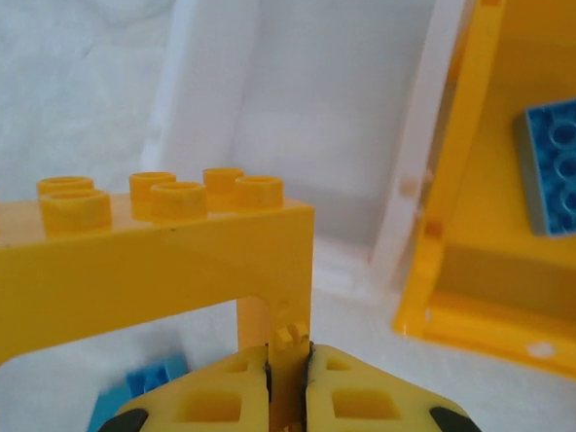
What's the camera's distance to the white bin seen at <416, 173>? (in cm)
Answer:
14.8
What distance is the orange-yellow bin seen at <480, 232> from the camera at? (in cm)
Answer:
21.2
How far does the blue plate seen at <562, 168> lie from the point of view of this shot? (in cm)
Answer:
18.7
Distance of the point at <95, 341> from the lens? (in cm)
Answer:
26.5
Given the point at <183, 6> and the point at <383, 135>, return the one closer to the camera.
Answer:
point at <183, 6>
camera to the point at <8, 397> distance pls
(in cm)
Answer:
28.0
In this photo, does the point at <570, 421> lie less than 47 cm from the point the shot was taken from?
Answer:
Yes.
